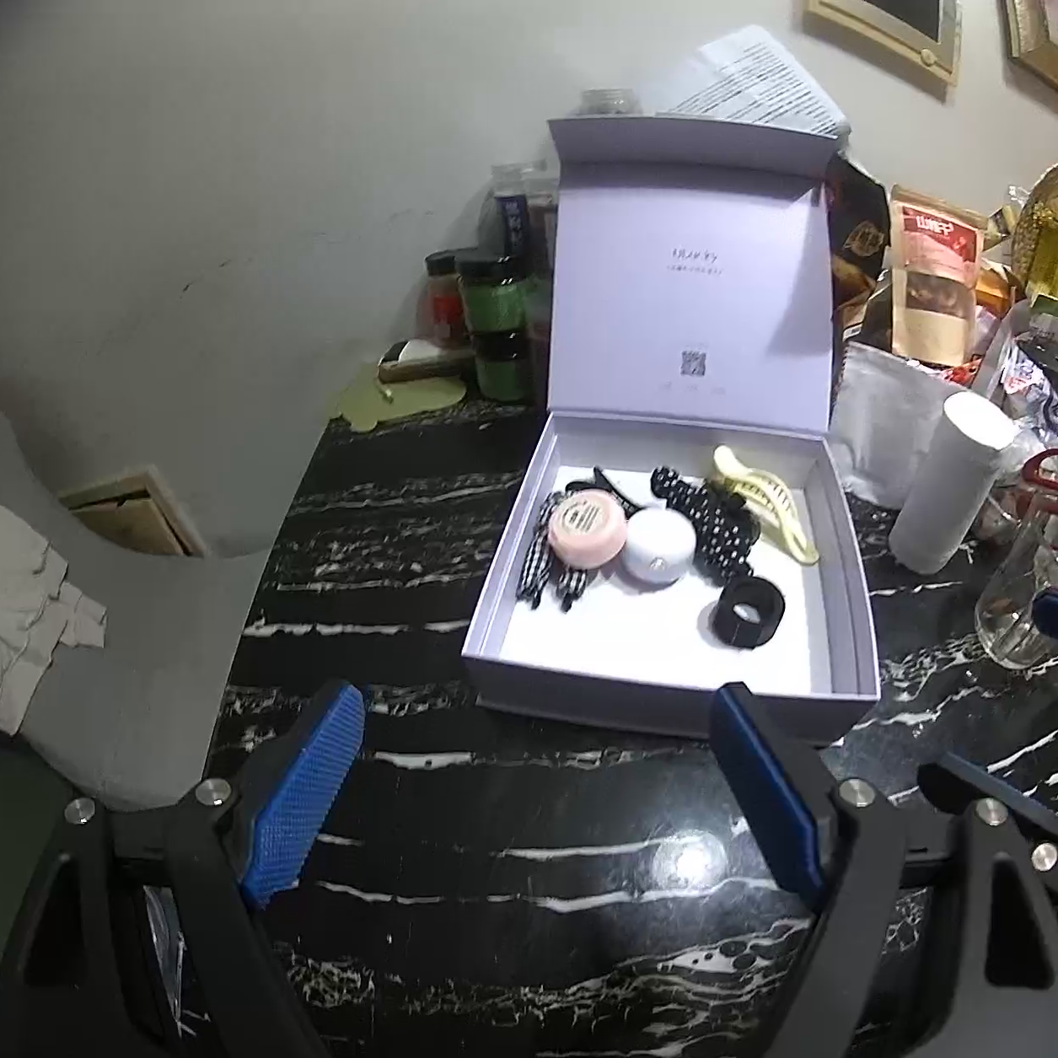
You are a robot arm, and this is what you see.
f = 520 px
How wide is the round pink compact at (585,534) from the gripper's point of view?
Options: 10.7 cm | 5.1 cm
5.1 cm
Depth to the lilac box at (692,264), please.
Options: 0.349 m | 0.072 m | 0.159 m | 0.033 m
0.349 m
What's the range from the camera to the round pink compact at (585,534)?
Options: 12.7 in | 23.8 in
12.7 in
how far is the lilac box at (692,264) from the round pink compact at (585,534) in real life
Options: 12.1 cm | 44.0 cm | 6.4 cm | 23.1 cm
23.1 cm
